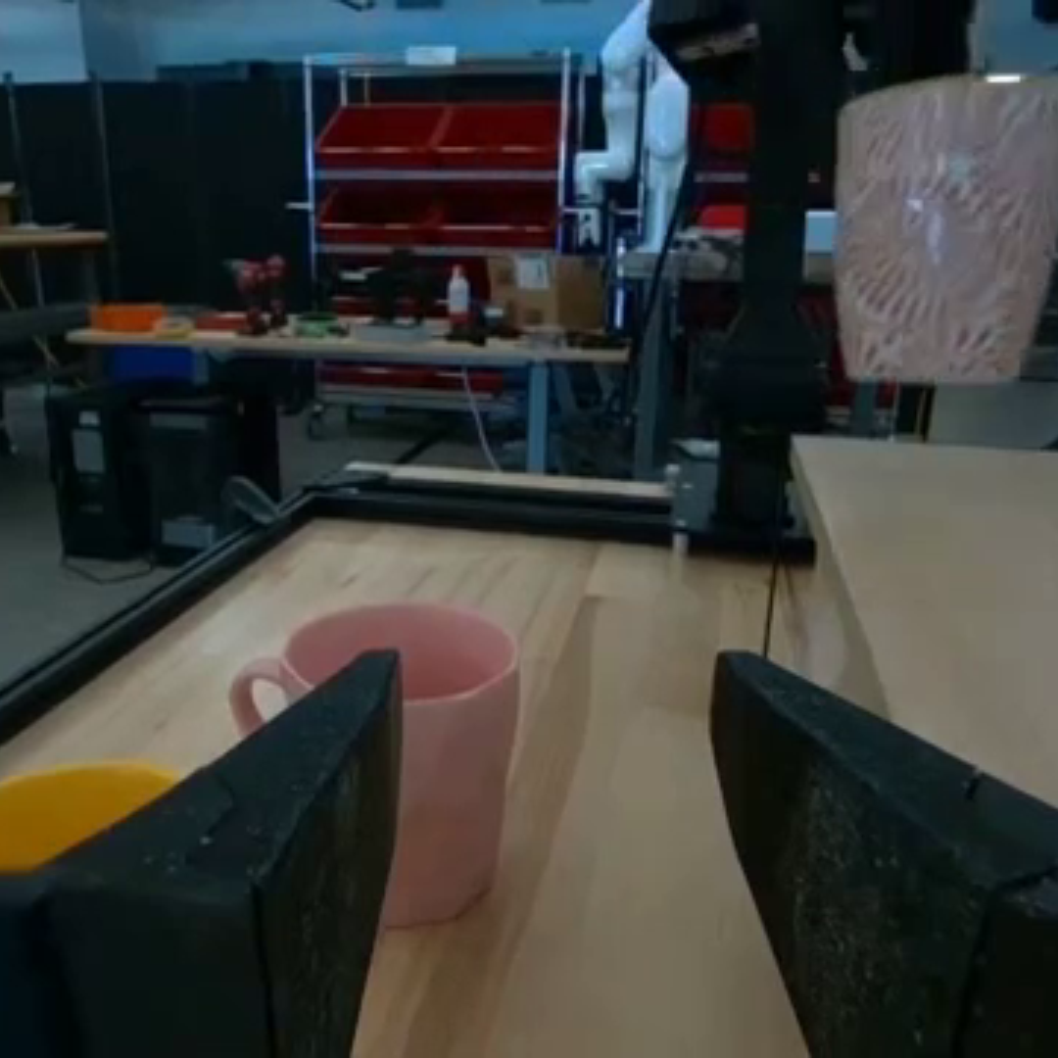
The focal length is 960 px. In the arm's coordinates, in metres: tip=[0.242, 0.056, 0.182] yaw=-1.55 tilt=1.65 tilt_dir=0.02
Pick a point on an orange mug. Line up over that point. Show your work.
Orange mug: pixel (22, 818)
Spot straight below the gripper: below the picture
Gap right in the picture: about -0.138 m
Gap up in the picture: about 0.134 m
Picture right, in the arm's axes = (cos(yaw), sin(yaw)) = (cos(-1.55), sin(-1.55)) = (0.021, -1.000)
Picture up, in the arm's axes = (-sin(yaw), cos(yaw)) = (1.000, 0.021)
Move = gap right * picture right + gap up * picture up = -0.138 * (0.021, -1.000) + 0.134 * (1.000, 0.021) = (0.131, 0.141) m
New position = tip + move = (0.242, 0.056) + (0.131, 0.141) = (0.373, 0.197) m
Distance to move = sqrt(0.131^2 + 0.141^2) = 0.192 m
Lined up to begin with (within 0.02 m)? 0.192 >= 0.02, so no
